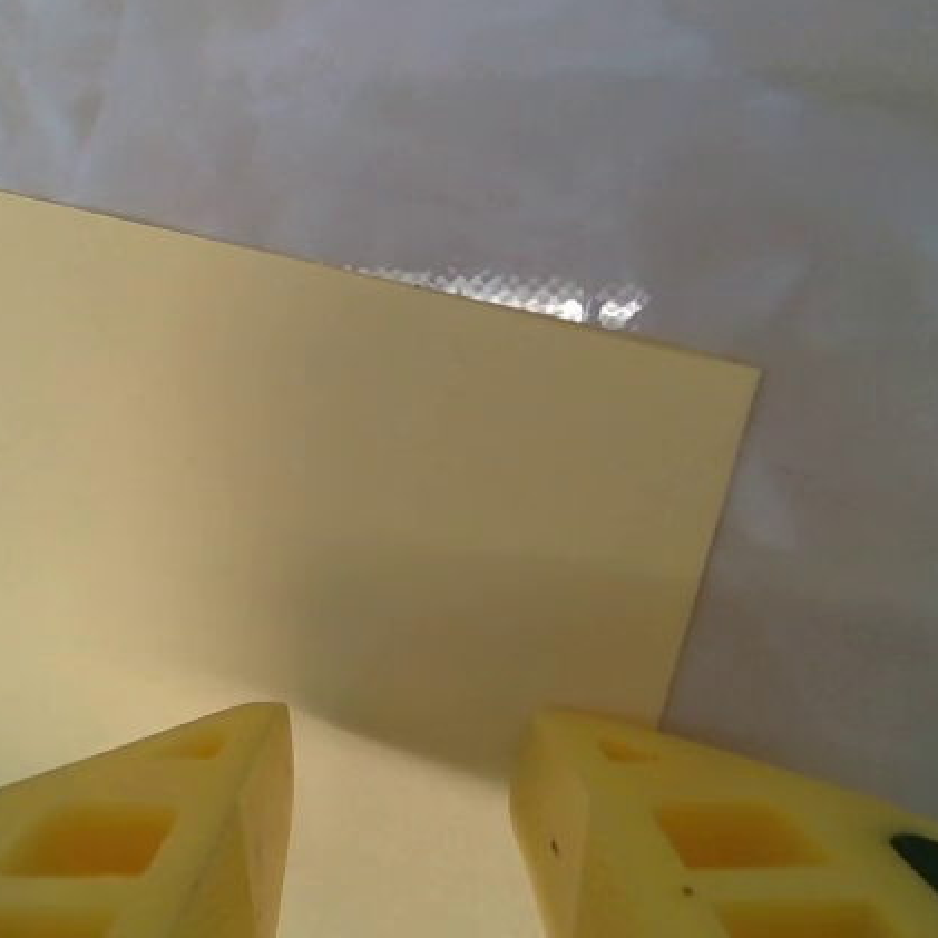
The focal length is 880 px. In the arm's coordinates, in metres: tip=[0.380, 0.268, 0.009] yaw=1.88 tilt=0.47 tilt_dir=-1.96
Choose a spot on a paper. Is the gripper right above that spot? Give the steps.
Paper: pixel (301, 493)
Going straight down, the gripper lands at: (422, 738)
Gap right in the image ≈ -0.014 m
Gap up in the image ≈ 0.026 m
Image right, in the arm's axes = (cos(yaw), sin(yaw)) = (cos(1.88), sin(1.88)) = (-0.304, 0.953)
Image up, in the arm's axes = (-sin(yaw), cos(yaw)) = (-0.953, -0.304)
Move = gap right · image right + gap up · image up = -0.014 · (-0.304, 0.953) + 0.026 · (-0.953, -0.304) = (-0.021, -0.021) m
New position = tip + move = (0.380, 0.268) + (-0.021, -0.021) = (0.359, 0.247) m
Length of the move = √((-0.021)² + (-0.021)²) = 0.030 m
Lined up (within 0.02 m)? 0.030 ≥ 0.02, so no
